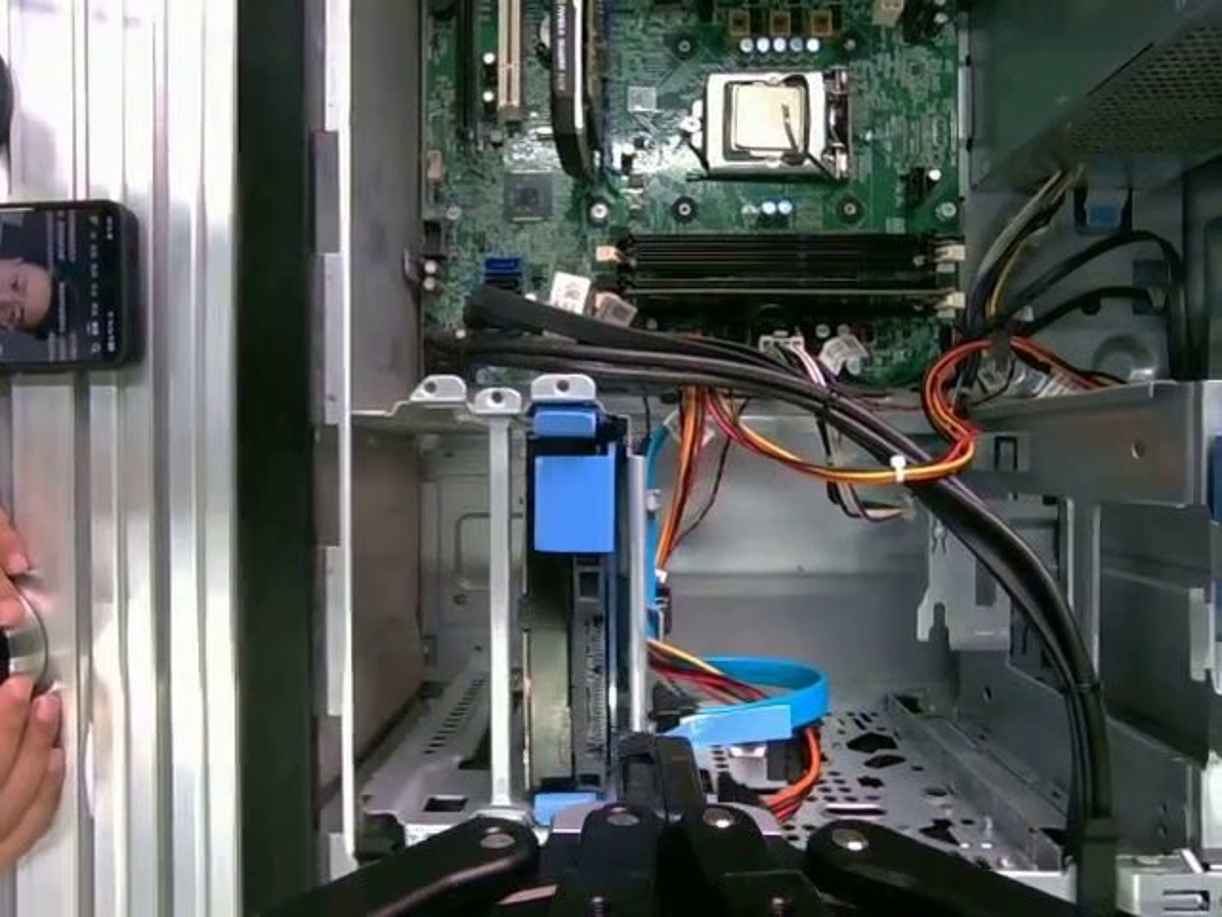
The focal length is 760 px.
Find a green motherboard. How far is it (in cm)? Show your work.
Position in the image: (503, 199)
Edge pixels: (424, 163), (957, 163)
Apparent span = 957 - 424 = 533 px
True span ≈ 24.1 cm
Depth = focal length · true span / apparent span = 760 · 24.1 / 533 = 34.4 cm
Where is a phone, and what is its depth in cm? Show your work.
Position in the image: (69, 253)
Edge pixels: (71, 201), (71, 369)
Apparent span = 369 - 201 = 168 px
True span ≈ 7.9 cm
Depth = focal length · true span / apparent span = 760 · 7.9 / 168 = 35.7 cm
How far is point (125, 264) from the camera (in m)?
0.352
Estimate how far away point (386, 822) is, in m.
0.202
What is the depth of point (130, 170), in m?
0.365
